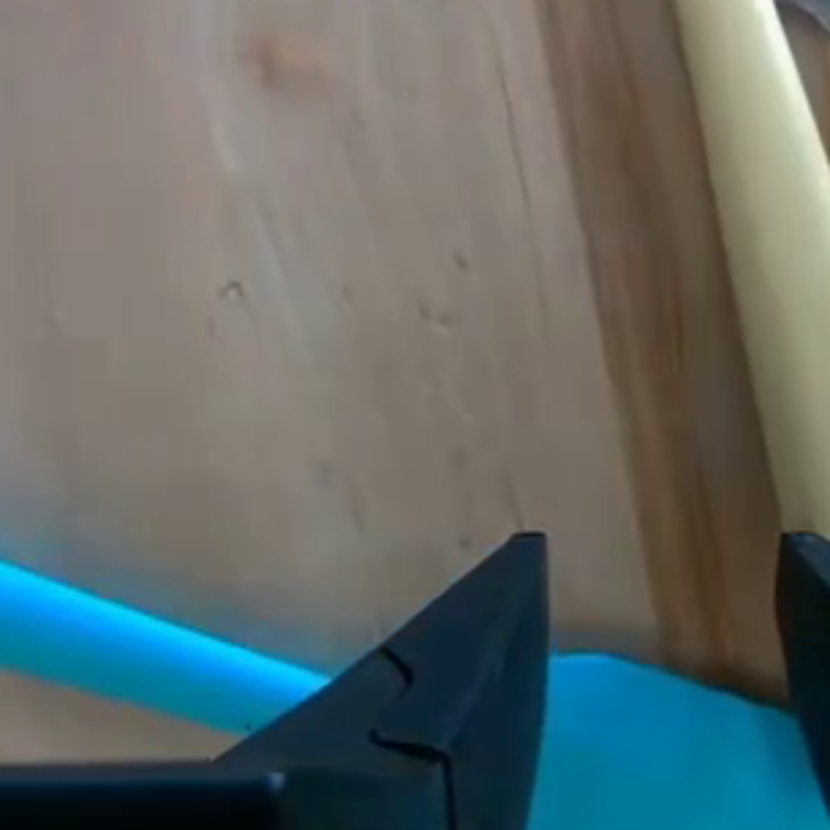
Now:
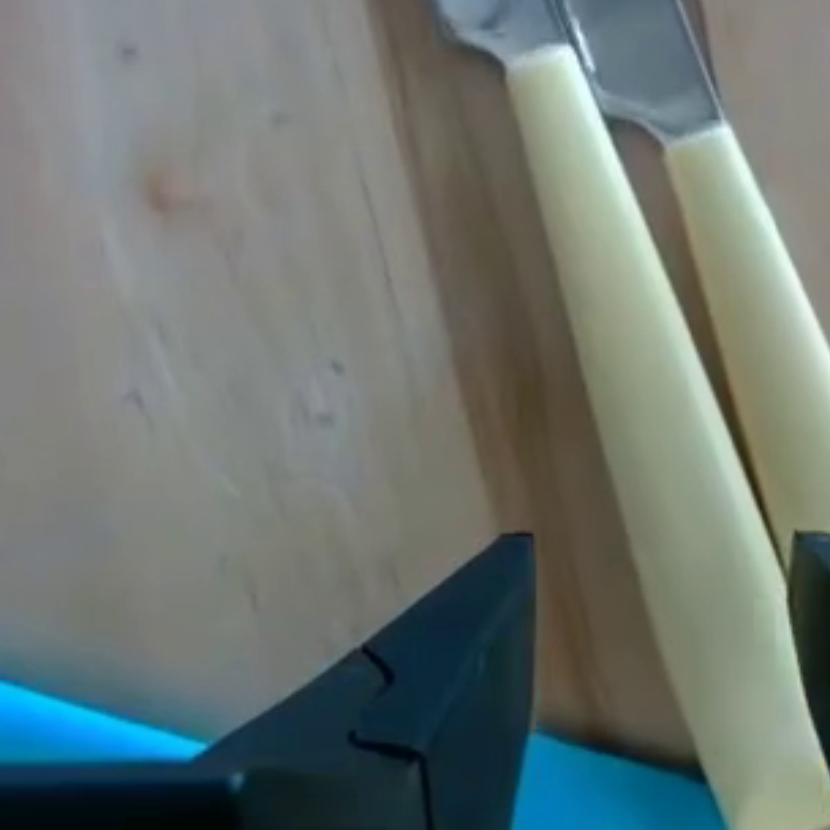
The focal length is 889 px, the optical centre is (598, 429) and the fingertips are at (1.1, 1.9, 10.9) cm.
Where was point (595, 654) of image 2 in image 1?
[724, 588]
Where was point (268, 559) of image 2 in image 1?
[375, 473]
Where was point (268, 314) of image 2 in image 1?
[386, 200]
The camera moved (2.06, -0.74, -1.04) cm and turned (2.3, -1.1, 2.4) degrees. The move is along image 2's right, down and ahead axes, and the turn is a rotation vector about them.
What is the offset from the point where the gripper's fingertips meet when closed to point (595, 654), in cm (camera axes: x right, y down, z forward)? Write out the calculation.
Match in image 1: (724, 588)
Lens distortion: small
Without the rotation = (724, 588) rotated by (-2.3, 1.1, -2.4) degrees = (750, 620)
Shift in x = 750 - 595 = 155 px
Pixels from centre = 750 - 598 = 152 px
Depth = (focal length · move right - pixels from centre · move ahead) / shift = (889 · 2.06 - 152 · (-1.04)) / 155 = (1831.34 - (-158.08)) / 155 = 1989.42 / 155 = 12.8 cm
Right of the camera = (x - centre x) · depth / focal length = (595 - 598) · 12.8 / 889 = 0.0 cm
Down from the camera = (y - centre y) · depth / focal length = (654 - 429) · 12.8 / 889 = 3.2 cm
Offset = (right, down, depth) - fingertips = (0.0, 3.2, 12.8) - (1.1, 1.9, 10.9) = (-1.1, 1.3, 1.9) cm
Would closing now pinch that exact spot? no
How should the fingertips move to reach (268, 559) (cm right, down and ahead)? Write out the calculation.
Match in image 1: (375, 473)
Lens distortion: small
Without the rotation = (375, 473) rotated by (-2.3, 1.1, -2.4) degrees = (395, 518)
Shift in x = 395 - 268 = 127 px
Pixels from centre = 395 - 598 = -203 px
Depth = (focal length · move right - pixels from centre · move ahead) / shift = (889 · 2.06 - (-203) · (-1.04)) / 127 = (1831.34 - 211.12) / 127 = 1620.22 / 127 = 12.8 cm
Right of the camera = (x - centre x) · depth / focal length = (268 - 598) · 12.8 / 889 = -4.8 cm
Down from the camera = (y - centre y) · depth / focal length = (559 - 429) · 12.8 / 889 = 1.9 cm
Offset = (right, down, depth) - fingertips = (-4.8, 1.9, 12.8) - (1.1, 1.9, 10.9) = (-5.9, 0.0, 1.9) cm
Would closing now pinch that exact spot? no
